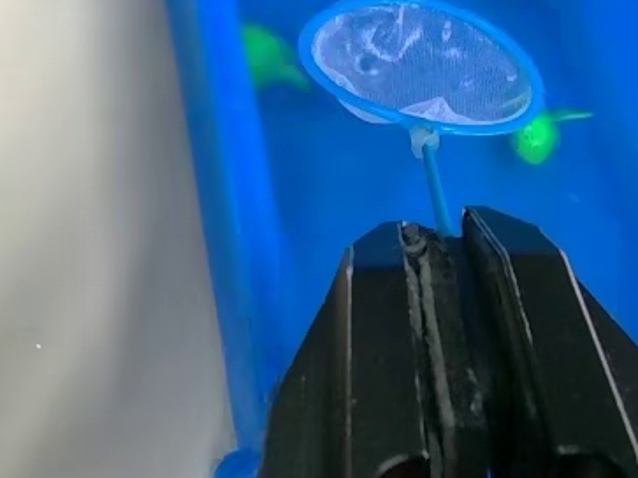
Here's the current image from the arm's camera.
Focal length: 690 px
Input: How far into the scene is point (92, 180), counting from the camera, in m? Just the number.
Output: 0.219
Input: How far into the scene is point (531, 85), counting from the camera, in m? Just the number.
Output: 0.199
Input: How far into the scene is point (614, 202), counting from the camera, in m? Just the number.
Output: 0.251
